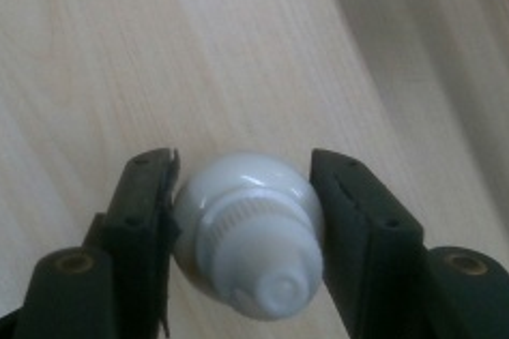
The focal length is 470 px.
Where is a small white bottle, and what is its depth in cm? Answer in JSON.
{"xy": [250, 217], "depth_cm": 7.8}
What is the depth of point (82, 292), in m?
0.063
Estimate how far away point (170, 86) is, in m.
0.151
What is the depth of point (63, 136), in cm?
14.9
